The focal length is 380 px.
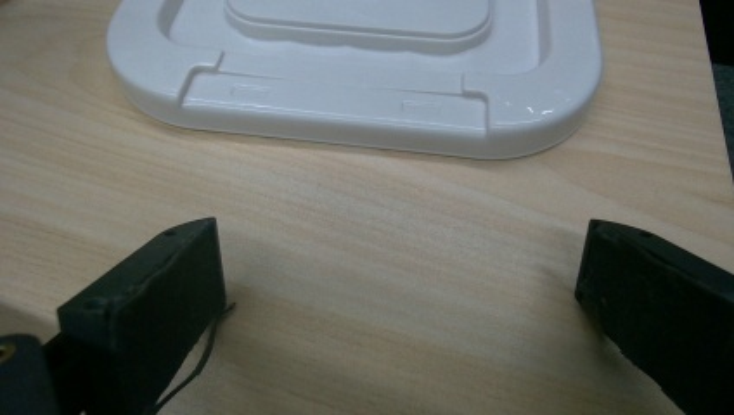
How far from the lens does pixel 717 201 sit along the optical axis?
0.111m

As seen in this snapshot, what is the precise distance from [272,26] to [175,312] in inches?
4.07

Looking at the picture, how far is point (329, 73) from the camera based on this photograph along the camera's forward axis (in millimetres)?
126

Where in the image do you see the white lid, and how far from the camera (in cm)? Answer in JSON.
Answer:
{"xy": [364, 78], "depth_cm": 12.5}

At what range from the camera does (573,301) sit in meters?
0.097

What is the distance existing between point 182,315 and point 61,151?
90mm

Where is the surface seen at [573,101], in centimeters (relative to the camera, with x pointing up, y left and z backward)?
(3.2, -6.2, -11.1)

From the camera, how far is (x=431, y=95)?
116mm

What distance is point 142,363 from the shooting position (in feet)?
0.194

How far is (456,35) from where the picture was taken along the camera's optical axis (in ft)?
0.420

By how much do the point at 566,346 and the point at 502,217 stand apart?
3.7 centimetres

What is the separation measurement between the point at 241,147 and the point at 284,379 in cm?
7.1

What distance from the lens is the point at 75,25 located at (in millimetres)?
148

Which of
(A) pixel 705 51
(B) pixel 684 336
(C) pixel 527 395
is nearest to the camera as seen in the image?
(B) pixel 684 336

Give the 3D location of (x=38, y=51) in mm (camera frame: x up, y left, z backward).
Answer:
(59, 123, -141)

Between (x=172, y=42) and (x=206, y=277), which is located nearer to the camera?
(x=206, y=277)

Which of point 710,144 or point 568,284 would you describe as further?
point 710,144

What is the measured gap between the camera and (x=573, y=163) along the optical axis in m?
0.117
